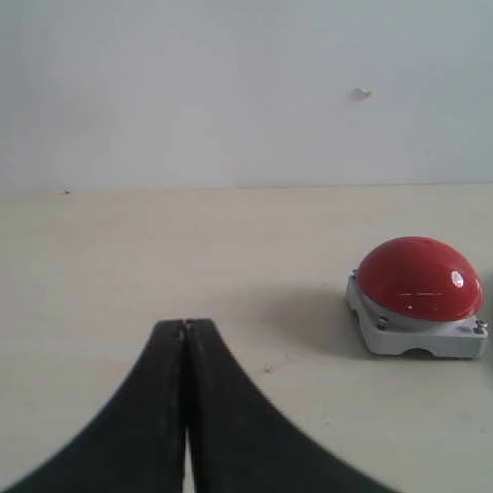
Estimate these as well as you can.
How far does the hand need to go straight ahead to be even with the red button, in cm? A rough figure will do. Return JSON. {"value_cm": 24}
What's the lateral misalignment of the red button relative to the jaws, in cm? A rough figure will do. Return JSON. Positive means right. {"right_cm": 18}
